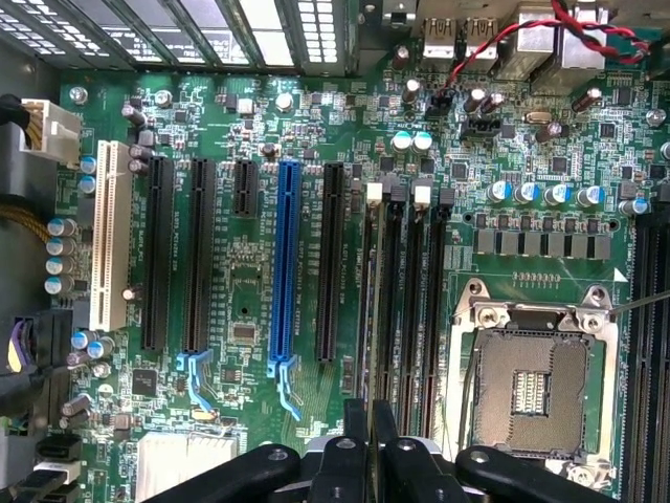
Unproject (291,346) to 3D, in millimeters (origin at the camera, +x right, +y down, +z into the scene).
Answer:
(-20, 42, 192)

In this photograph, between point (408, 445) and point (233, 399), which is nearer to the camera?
point (408, 445)

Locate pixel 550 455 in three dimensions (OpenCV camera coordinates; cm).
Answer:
(10.0, 9.2, 18.9)

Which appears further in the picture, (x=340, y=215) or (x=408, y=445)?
(x=340, y=215)

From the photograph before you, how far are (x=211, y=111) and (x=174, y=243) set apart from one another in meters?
0.066

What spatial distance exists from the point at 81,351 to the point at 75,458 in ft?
0.178

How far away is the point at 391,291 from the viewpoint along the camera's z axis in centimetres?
19.2

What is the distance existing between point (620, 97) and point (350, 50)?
12.7cm

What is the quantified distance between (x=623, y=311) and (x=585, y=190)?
59 millimetres

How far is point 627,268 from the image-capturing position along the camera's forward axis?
189mm

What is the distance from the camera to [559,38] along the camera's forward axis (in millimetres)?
162

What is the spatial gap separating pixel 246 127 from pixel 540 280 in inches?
6.14

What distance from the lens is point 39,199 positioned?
0.643 feet

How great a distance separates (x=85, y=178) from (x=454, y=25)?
180mm

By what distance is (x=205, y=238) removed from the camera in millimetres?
194

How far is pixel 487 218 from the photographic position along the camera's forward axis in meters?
0.192

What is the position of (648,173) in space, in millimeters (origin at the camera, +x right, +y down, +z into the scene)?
(145, -38, 188)

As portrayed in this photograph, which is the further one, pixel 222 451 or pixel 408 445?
pixel 222 451

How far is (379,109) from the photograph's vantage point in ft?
0.635

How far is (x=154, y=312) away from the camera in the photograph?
0.627ft

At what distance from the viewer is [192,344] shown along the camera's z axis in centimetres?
19.0
